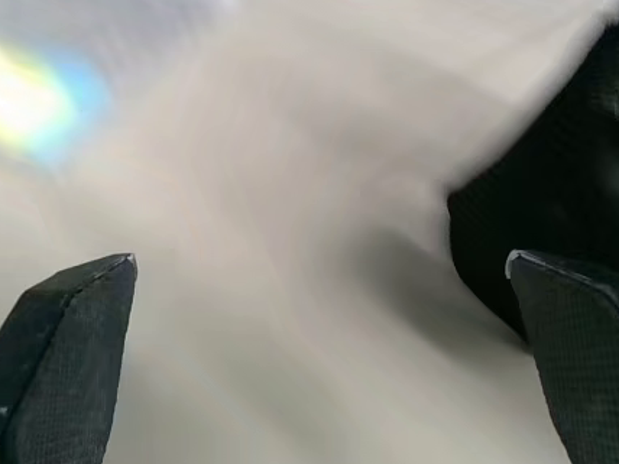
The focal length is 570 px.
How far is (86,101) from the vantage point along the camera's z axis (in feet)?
1.088

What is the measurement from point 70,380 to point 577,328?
69mm

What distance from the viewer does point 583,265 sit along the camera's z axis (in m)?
0.093

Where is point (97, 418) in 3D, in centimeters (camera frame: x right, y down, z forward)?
(-3.0, 2.6, 7.8)

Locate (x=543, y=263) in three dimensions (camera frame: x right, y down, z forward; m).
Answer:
(0.039, 0.005, 0.098)

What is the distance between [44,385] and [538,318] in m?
0.075

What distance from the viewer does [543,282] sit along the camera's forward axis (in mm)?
95

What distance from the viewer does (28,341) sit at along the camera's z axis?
0.211 ft

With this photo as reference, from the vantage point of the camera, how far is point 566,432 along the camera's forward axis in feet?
0.288

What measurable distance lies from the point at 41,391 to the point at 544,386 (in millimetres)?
76

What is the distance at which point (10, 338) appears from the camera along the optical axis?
0.215 feet

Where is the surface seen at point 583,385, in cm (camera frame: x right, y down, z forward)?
(3.8, 2.1, 8.1)

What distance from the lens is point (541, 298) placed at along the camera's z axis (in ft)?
0.311

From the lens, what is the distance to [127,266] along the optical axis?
9.8 centimetres

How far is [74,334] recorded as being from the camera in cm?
7.1
